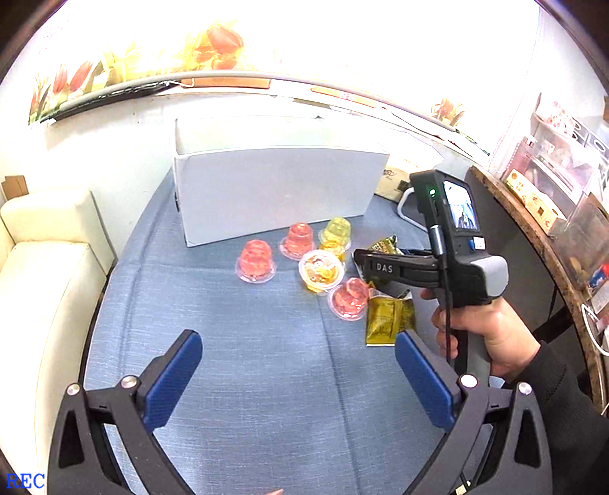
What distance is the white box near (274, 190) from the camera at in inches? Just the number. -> 10.4
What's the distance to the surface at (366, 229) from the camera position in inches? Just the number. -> 14.2
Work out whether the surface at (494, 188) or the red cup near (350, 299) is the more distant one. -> surface at (494, 188)
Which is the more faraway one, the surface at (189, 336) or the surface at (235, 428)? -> surface at (235, 428)
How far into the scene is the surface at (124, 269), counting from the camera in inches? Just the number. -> 8.7
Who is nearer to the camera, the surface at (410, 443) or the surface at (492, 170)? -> surface at (410, 443)
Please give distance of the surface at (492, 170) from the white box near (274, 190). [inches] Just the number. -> 33.0
